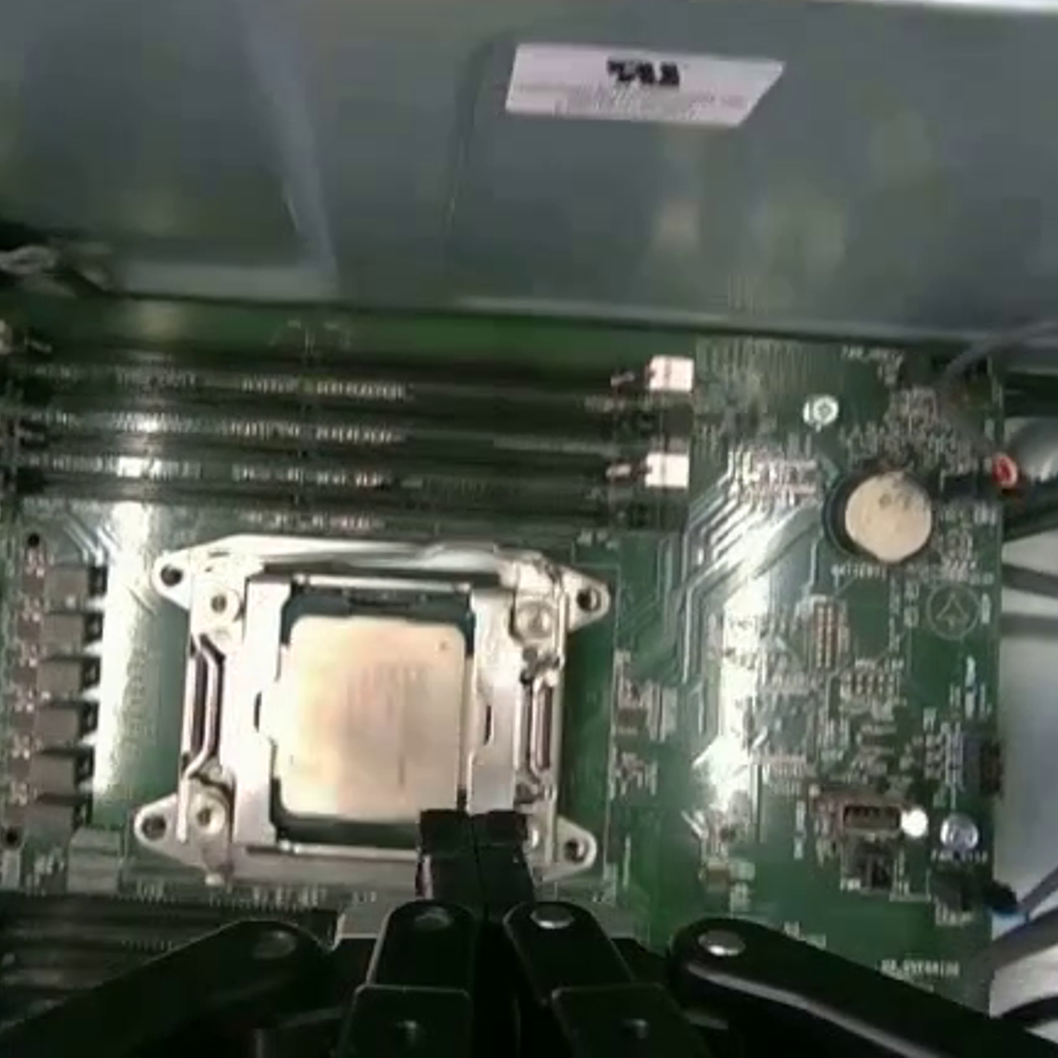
Camera-to-coin battery near column 883, row 514 range? Measure in m.
0.217
Camera-to-cpu cover near column 365, row 602 range? Measure in m.
0.215
How far should the jaws open to grab the coin battery near column 883, row 514? Measure in m.
0.024
So how far is the coin battery near column 883, row 514 from the cpu cover near column 365, row 602? Measure in m.
0.118
